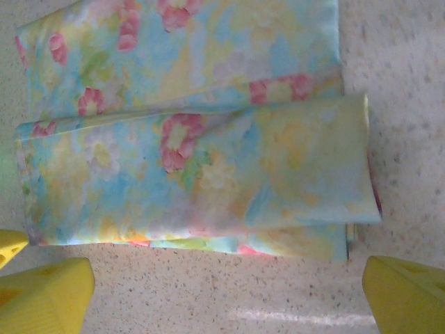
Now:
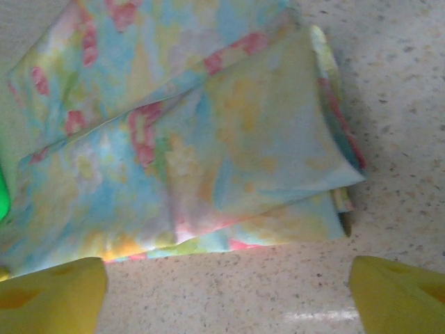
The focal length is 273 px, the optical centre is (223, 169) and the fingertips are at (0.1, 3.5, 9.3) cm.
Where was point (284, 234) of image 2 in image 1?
[294, 249]
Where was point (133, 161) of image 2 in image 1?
[155, 163]
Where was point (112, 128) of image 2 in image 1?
[143, 127]
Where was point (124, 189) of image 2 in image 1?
[138, 186]
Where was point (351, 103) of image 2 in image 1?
[371, 155]
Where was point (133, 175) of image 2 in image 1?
[151, 176]
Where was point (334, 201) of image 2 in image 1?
[346, 231]
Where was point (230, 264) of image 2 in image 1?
[230, 264]
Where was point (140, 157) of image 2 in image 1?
[165, 161]
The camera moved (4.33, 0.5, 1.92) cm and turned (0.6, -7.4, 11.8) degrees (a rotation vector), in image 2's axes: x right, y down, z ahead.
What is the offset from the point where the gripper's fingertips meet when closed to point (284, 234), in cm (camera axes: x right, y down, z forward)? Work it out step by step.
In image 1: (294, 249)
Lens distortion: small
Corrected for the turn = (294, 249) rotated by (-0.6, 7.4, -11.8) degrees = (349, 235)
Shift in x = 349 - 284 = 65 px
Pixels from centre = 349 - 223 = 126 px
Depth = (focal length * move right - pixels from centre * move ahead) / shift = (273 * 4.33 - 126 * 1.92) / 65 = (1182.09 - 241.92) / 65 = 940.17 / 65 = 14.5 cm
Right of the camera = (x - centre x) * depth / focal length = (284 - 223) * 14.5 / 273 = 3.2 cm
Down from the camera = (y - centre y) * depth / focal length = (234 - 169) * 14.5 / 273 = 3.5 cm
Offset = (right, down, depth) - fingertips = (3.2, 3.5, 14.5) - (0.1, 3.5, 9.3) = (3.1, 0.0, 5.2) cm
If I closed now, would that point be between the fingertips? no
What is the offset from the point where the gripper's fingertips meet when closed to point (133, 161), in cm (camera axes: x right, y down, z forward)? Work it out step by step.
In image 1: (155, 163)
Lens distortion: small
Corrected for the turn = (155, 163) rotated by (-0.6, 7.4, -11.8) degrees = (192, 176)
Shift in x = 192 - 133 = 59 px
Pixels from centre = 192 - 223 = -31 px
Depth = (focal length * move right - pixels from centre * move ahead) / shift = (273 * 4.33 - (-31) * 1.92) / 59 = (1182.09 - (-59.52)) / 59 = 1241.61 / 59 = 21.0 cm
Right of the camera = (x - centre x) * depth / focal length = (133 - 223) * 21.0 / 273 = -6.9 cm
Down from the camera = (y - centre y) * depth / focal length = (161 - 169) * 21.0 / 273 = -0.6 cm
Offset = (right, down, depth) - fingertips = (-6.9, -0.6, 21.0) - (0.1, 3.5, 9.3) = (-7.0, -4.1, 11.7) cm
If I closed now, would that point be between the fingertips? no
